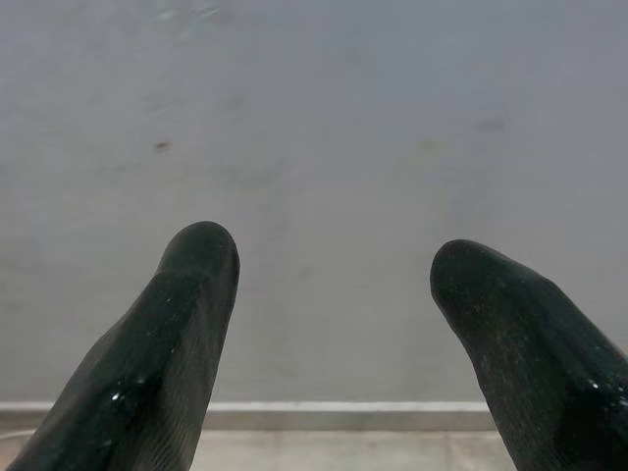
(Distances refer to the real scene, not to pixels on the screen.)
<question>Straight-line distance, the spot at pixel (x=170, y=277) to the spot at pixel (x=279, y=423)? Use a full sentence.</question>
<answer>The distance from the spot at pixel (x=170, y=277) to the spot at pixel (x=279, y=423) is 0.883 m.</answer>
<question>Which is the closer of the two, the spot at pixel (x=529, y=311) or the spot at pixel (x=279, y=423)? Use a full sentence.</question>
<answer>Measured from the camera, the closer of the spot at pixel (x=529, y=311) and the spot at pixel (x=279, y=423) is the spot at pixel (x=529, y=311).</answer>
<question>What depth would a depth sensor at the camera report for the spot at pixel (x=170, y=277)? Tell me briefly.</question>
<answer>The spot at pixel (x=170, y=277) sits 0.074 m from the camera.</answer>
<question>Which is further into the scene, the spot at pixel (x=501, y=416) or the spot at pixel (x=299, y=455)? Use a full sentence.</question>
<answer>Of the spot at pixel (x=501, y=416) and the spot at pixel (x=299, y=455), the more remote from the camera is the spot at pixel (x=299, y=455).</answer>
